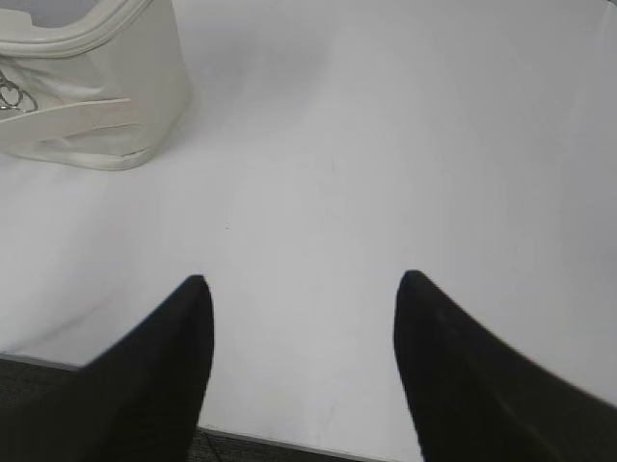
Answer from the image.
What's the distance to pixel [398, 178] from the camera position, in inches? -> 15.4 inches
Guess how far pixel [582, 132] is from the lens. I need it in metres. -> 0.417 metres
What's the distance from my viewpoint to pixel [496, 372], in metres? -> 0.075 metres
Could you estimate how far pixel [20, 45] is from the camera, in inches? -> 11.3 inches
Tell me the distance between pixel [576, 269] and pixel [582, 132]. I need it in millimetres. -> 142 millimetres
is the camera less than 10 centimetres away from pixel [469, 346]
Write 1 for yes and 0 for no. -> 1
